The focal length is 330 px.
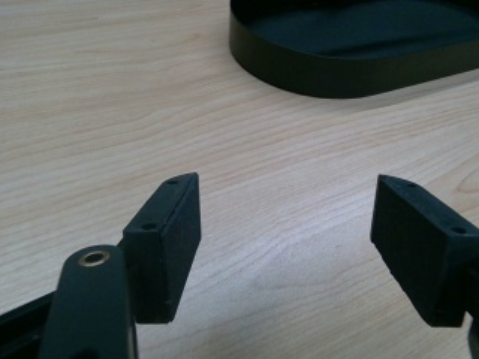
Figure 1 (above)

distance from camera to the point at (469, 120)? approximately 21.7 centimetres
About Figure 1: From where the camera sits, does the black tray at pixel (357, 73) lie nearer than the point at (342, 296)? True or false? false
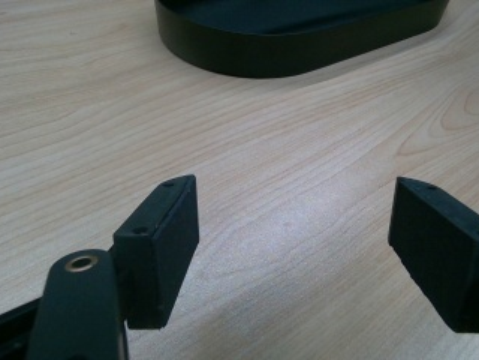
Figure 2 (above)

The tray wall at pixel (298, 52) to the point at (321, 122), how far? approximately 5.6 centimetres
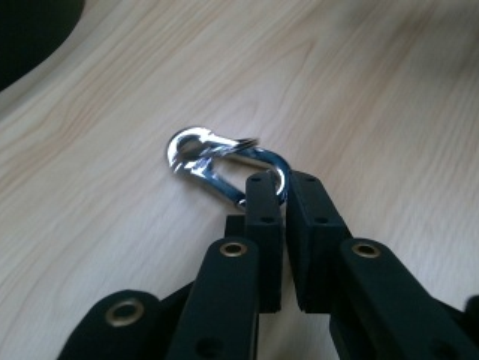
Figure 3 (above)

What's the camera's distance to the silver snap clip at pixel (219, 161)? approximately 12.4 centimetres
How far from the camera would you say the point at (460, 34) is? approximately 15.7 centimetres
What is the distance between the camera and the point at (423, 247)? approximately 10.7 centimetres
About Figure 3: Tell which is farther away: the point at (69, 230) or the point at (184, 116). the point at (184, 116)
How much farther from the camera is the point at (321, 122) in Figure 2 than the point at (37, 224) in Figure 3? 8.2 centimetres
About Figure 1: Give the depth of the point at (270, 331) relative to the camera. approximately 12.6 centimetres
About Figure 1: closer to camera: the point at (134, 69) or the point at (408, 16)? the point at (134, 69)
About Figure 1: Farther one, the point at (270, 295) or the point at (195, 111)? the point at (195, 111)
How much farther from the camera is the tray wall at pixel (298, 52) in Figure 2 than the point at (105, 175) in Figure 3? 9.5 centimetres
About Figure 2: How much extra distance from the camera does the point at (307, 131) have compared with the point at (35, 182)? approximately 2.8 centimetres
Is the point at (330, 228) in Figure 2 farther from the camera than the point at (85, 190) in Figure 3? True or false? true
